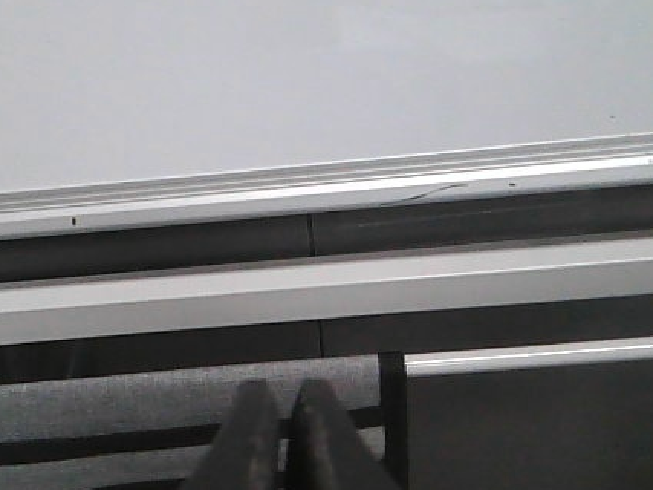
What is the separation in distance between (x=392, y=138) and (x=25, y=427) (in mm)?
226

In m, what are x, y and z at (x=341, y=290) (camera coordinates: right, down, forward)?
(0.006, 0.019, 0.314)

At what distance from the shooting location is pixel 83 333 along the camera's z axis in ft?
1.05

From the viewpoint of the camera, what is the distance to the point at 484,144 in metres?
0.28

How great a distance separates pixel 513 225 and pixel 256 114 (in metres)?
0.11

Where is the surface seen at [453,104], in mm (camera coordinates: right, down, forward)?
(45, -50, 269)

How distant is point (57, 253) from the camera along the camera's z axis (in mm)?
307

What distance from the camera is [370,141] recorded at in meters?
0.28

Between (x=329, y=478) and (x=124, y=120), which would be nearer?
(x=329, y=478)

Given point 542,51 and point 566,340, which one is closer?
point 542,51

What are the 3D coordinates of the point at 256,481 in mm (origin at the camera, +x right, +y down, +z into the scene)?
(-8, 26, 83)

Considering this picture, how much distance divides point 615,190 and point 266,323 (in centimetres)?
15.0

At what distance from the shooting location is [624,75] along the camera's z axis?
0.27m

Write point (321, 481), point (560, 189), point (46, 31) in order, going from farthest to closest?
point (560, 189) → point (46, 31) → point (321, 481)

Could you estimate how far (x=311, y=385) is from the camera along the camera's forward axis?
110mm

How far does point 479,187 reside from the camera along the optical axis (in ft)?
0.94

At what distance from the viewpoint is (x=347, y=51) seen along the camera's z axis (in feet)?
0.84

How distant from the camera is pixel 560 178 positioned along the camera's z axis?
285 mm

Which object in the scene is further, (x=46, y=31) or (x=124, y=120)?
(x=124, y=120)

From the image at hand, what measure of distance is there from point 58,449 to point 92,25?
0.712ft

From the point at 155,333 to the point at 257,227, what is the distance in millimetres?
70

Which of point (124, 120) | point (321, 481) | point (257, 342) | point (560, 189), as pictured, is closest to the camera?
point (321, 481)

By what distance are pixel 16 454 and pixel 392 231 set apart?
0.22 metres
